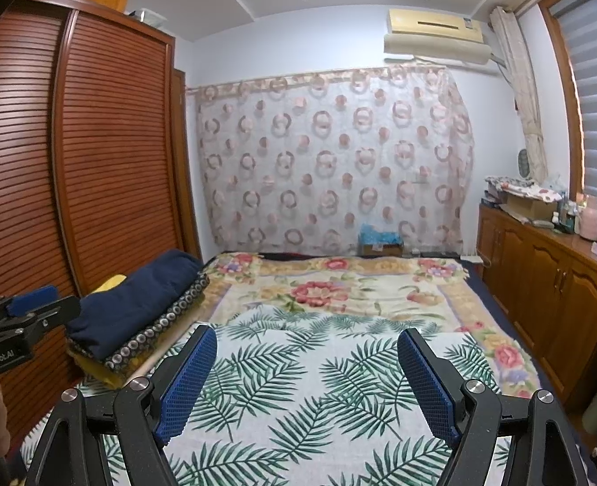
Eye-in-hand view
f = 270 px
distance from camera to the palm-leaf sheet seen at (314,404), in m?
about 0.316 m
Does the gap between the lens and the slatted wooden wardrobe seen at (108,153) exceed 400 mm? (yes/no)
yes
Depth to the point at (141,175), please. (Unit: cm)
about 109.2 cm
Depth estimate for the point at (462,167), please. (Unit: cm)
about 181.0 cm
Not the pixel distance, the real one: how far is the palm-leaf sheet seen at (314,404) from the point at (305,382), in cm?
about 4.7 cm
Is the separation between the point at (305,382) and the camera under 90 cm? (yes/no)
yes
